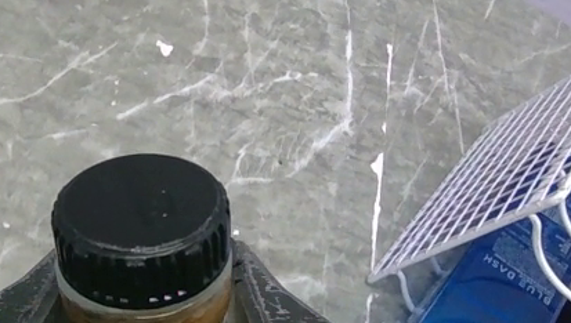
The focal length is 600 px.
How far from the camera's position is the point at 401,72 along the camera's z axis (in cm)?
51.9

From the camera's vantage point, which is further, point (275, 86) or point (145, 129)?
point (275, 86)

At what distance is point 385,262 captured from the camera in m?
0.404

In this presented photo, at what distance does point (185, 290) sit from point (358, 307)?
30.4 centimetres

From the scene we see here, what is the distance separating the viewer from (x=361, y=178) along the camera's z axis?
0.443m

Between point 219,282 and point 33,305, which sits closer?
point 33,305

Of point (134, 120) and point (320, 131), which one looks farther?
point (320, 131)

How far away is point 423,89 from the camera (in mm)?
523

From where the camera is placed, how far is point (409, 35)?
1.793ft

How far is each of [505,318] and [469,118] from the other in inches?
9.00

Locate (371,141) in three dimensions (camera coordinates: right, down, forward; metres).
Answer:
(0.062, -0.015, 0.464)

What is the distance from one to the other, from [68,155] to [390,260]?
216mm

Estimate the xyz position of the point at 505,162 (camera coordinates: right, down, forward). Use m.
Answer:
(0.135, 0.001, 0.400)

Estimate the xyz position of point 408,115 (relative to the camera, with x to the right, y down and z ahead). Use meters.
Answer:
(0.095, -0.036, 0.499)

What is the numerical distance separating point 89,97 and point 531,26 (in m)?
0.480

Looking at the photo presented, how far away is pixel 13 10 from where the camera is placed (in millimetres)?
357

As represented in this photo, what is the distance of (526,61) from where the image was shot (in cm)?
61.8

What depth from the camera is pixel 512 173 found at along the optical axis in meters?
0.364

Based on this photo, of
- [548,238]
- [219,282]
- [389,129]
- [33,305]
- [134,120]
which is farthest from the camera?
[389,129]

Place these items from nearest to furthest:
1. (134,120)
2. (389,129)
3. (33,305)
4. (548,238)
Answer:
(33,305)
(134,120)
(548,238)
(389,129)

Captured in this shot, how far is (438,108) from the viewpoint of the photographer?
1.715 ft

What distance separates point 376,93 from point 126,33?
0.205 meters

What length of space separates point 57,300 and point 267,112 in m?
0.334
